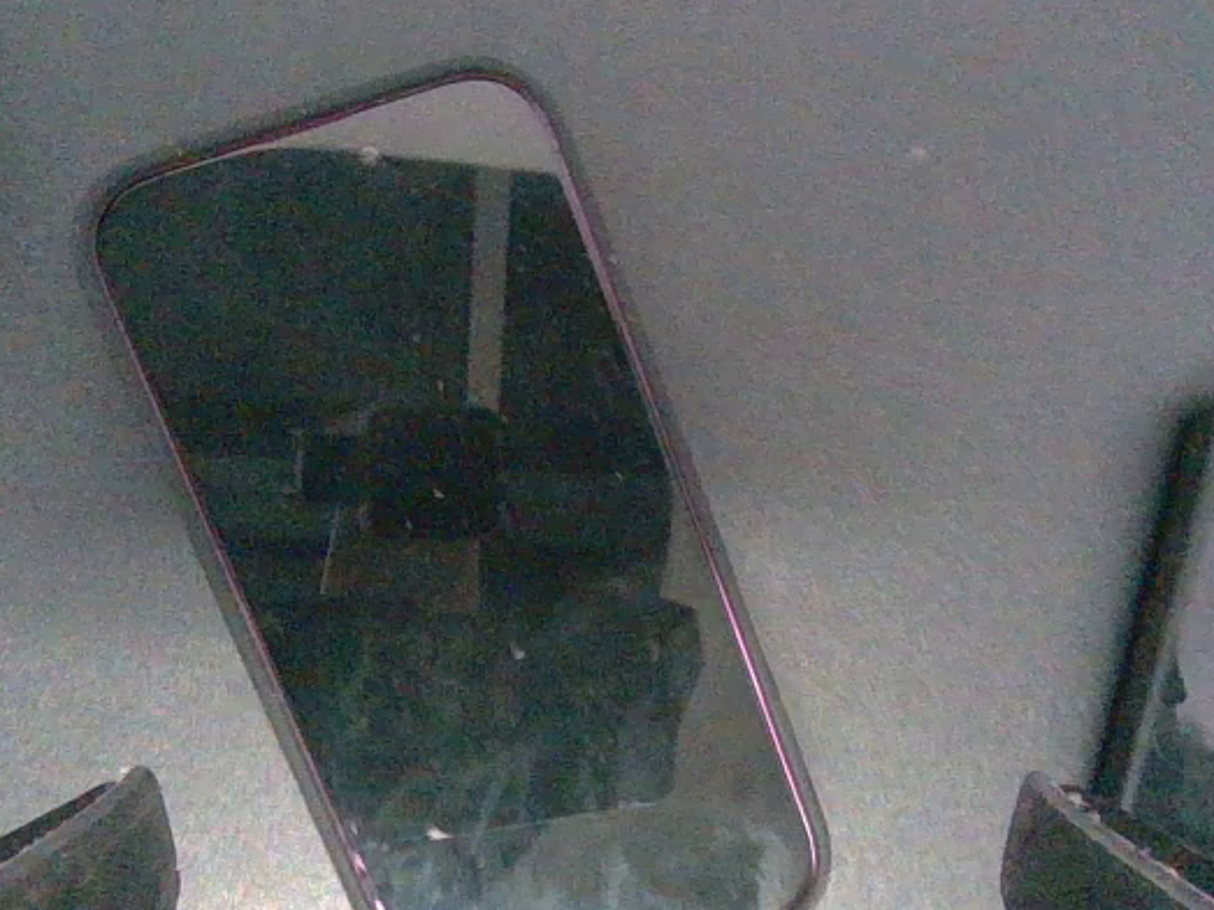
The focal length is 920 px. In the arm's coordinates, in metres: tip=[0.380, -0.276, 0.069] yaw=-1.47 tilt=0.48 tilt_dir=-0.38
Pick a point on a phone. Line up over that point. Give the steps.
Phone: at (465, 558)
Spot straight below the gripper: (513, 716)
Error right in the picture ~ -0.008 m
Error up in the picture ~ 0.025 m
Picture right, in the arm's axes = (cos(yaw), sin(yaw)) = (cos(-1.47), sin(-1.47)) = (0.101, -0.995)
Picture up, in the arm's axes = (-sin(yaw), cos(yaw)) = (0.995, 0.101)
Move = error right * picture right + error up * picture up = -0.008 * (0.101, -0.995) + 0.025 * (0.995, 0.101) = (0.024, 0.010) m
New position = tip + move = (0.380, -0.276) + (0.024, 0.010) = (0.404, -0.266) m
Distance to move = sqrt(0.024**2 + 0.010**2) = 0.026 m
Lined up to begin with (within 0.02 m)? 0.026 >= 0.02, so no
